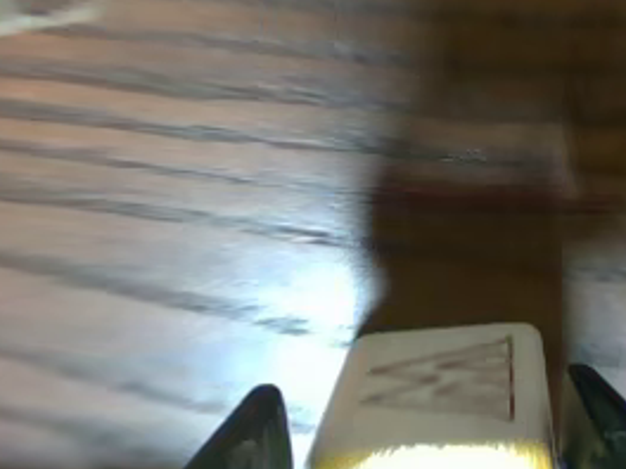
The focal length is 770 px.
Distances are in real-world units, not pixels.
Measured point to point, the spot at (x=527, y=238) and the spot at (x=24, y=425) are 95mm apart.
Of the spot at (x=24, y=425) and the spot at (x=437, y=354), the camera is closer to the spot at (x=437, y=354).
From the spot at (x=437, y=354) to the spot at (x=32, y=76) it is 74mm.
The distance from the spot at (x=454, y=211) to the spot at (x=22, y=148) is 68mm.
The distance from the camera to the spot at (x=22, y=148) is 126mm.
